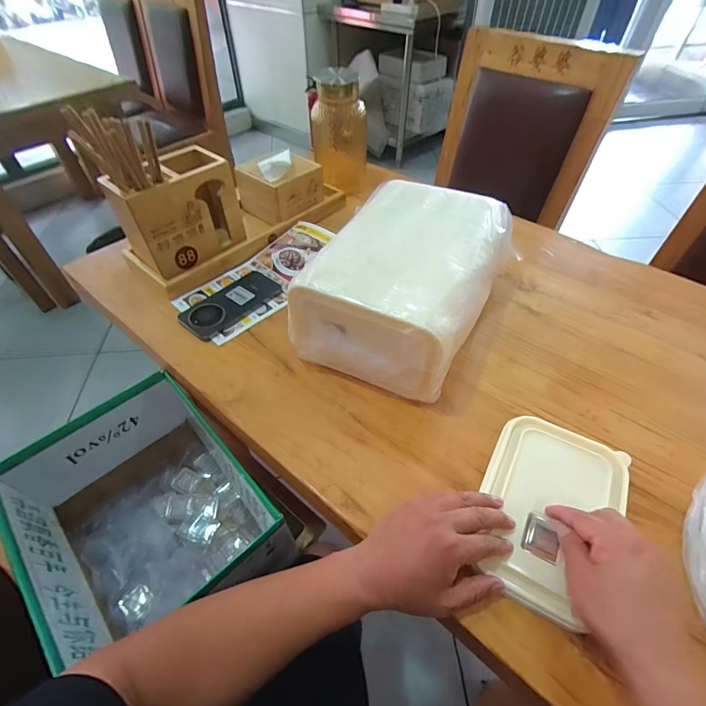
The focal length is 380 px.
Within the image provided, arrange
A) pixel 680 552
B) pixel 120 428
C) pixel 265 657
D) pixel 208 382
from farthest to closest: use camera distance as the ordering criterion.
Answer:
pixel 120 428 > pixel 208 382 > pixel 680 552 > pixel 265 657

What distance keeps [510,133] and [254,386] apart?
112.8cm

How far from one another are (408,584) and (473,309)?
0.308m

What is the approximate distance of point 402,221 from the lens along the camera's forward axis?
0.526 meters

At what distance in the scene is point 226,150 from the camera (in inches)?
79.69

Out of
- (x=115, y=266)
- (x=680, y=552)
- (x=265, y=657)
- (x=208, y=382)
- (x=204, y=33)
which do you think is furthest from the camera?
(x=204, y=33)

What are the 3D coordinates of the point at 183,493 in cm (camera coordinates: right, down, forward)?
(-29.2, 24.4, 64.3)

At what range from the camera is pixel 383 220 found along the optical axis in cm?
52.8

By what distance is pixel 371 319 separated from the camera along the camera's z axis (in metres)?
0.417

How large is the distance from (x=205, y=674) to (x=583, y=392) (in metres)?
0.516

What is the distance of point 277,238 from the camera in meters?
0.711

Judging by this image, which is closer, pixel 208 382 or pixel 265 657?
pixel 265 657

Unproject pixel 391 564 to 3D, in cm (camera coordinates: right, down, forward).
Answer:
(3.2, 18.2, 31.6)

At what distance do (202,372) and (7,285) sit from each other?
5.410 feet

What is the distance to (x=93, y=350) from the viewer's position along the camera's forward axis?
1496 mm

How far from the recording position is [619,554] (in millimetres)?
290

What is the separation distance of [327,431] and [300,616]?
0.200m

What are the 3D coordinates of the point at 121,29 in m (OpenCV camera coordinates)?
(-1.145, -1.595, 1.949)

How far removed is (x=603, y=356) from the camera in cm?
54.3

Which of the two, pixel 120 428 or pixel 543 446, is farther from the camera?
pixel 120 428

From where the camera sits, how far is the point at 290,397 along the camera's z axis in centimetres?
49.3

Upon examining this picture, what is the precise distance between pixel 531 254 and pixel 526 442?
16.50 inches
